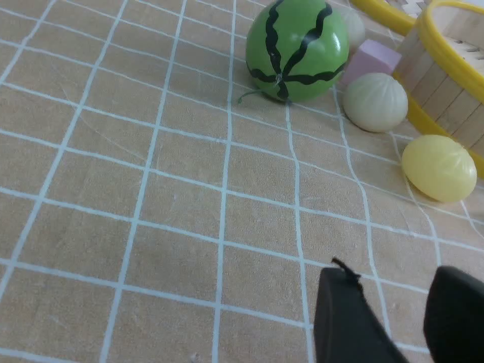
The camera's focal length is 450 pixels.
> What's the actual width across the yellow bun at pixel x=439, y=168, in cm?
I'd put it at 5.4 cm.
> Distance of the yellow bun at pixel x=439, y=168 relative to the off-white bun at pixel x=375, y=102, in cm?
Roughly 7.4 cm.
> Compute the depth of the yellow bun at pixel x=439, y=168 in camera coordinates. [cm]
About 32.2 cm.
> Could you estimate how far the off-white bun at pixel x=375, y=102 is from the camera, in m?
Looks like 0.362 m.
